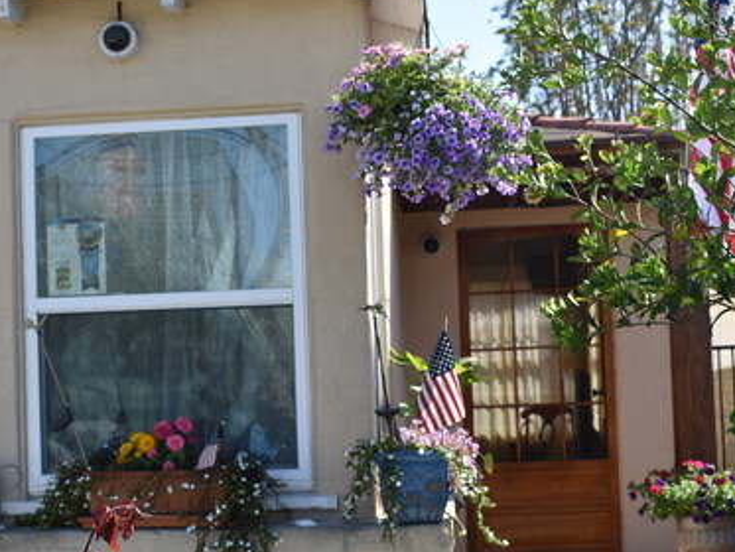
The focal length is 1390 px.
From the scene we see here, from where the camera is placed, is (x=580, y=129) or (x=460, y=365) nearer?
(x=460, y=365)

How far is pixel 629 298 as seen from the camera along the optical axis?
15.3ft

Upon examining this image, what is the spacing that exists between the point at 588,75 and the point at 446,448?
169 centimetres

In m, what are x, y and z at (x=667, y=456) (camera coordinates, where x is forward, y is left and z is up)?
(10.19, -2.15, -1.30)

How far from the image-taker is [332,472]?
5.84 metres

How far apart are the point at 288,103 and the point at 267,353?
1.08 m

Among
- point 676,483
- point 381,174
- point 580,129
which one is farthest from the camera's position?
point 580,129

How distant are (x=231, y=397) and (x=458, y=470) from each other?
3.33ft

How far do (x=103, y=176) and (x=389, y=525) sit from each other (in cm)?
198

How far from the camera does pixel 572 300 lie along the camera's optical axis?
4.91 meters

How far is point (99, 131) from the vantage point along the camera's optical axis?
6086mm

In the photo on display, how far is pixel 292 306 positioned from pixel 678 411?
4824mm

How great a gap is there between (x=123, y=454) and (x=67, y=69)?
67.1 inches

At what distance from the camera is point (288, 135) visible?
6.02 meters

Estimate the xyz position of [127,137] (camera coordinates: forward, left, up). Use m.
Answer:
(6.09, 1.06, 0.62)

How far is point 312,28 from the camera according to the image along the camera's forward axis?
5993 millimetres

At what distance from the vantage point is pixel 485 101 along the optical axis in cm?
574

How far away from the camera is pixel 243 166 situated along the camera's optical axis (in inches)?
238

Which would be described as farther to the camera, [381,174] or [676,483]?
[676,483]

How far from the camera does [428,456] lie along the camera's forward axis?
18.4 ft

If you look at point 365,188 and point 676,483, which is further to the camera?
point 676,483

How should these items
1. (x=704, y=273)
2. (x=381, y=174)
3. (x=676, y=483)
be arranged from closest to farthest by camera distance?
1. (x=704, y=273)
2. (x=381, y=174)
3. (x=676, y=483)

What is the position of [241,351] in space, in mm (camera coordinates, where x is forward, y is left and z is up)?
(5985, 545, -328)
